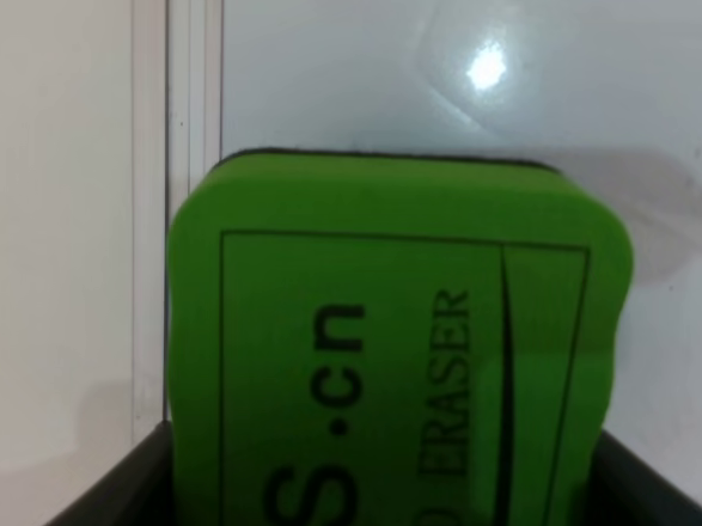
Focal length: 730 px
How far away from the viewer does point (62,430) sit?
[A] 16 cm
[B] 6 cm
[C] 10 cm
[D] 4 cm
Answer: A
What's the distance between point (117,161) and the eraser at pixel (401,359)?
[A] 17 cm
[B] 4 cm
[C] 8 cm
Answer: C
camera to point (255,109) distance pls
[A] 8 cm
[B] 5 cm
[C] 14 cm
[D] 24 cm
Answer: C
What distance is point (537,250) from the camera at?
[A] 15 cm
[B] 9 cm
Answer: B
